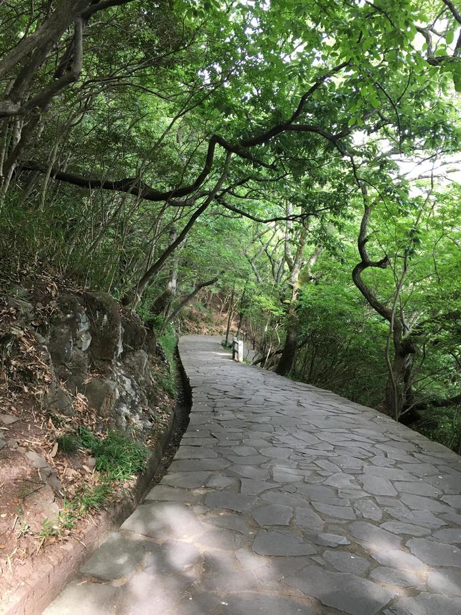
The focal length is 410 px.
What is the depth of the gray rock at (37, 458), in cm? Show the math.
Edge pixels: (25, 453), (46, 465)
Real size: about 17.7 cm
Apparent size = sqrt((46 - 25)^2 + (465 - 453)^2) = 24 px
Distance = focal length * real size / apparent size = 410 * 17.7 / 24 = 302.4 cm
